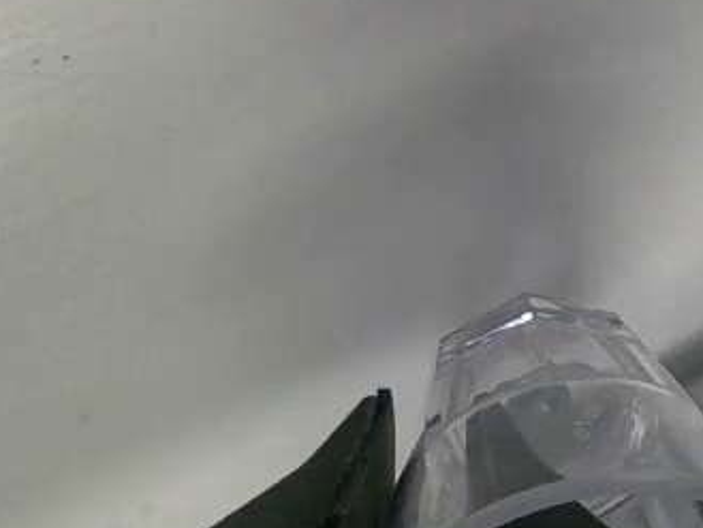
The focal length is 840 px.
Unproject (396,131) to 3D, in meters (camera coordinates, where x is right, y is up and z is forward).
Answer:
(0.010, 0.028, 0.182)

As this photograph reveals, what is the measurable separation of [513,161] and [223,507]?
0.11 meters

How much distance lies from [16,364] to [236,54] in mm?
77

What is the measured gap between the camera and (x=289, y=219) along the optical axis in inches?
7.17

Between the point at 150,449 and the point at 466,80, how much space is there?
0.351 feet

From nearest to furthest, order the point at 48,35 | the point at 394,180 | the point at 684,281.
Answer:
the point at 48,35 < the point at 394,180 < the point at 684,281

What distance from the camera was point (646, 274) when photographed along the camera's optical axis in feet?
0.68

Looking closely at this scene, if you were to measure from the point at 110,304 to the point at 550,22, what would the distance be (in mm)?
111

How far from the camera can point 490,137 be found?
0.19 metres

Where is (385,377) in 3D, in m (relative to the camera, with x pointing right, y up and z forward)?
(0.008, -0.027, 0.199)

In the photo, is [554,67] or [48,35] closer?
[48,35]

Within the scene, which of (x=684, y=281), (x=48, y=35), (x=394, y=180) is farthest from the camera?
(x=684, y=281)

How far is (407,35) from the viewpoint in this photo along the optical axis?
0.18m

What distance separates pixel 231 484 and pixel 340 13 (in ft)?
0.35

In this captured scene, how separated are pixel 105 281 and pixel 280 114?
0.05 meters

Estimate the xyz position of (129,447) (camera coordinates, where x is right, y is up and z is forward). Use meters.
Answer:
(-0.048, -0.041, 0.190)

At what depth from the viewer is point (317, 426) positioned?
19.9 centimetres

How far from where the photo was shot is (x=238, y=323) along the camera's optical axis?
187 mm

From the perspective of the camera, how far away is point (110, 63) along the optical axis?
165 mm

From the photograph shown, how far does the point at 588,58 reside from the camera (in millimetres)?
186

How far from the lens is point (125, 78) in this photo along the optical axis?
16.7 centimetres
